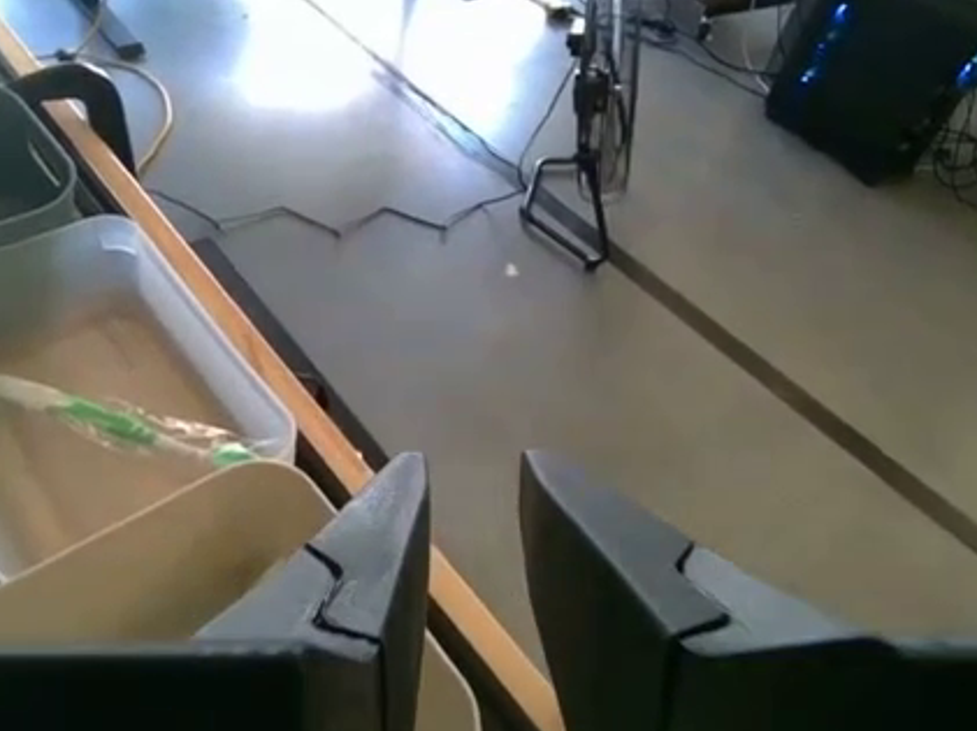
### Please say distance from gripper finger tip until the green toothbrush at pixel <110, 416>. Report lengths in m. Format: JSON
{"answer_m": 0.300}

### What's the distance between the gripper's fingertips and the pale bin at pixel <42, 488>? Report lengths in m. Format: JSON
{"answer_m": 0.314}

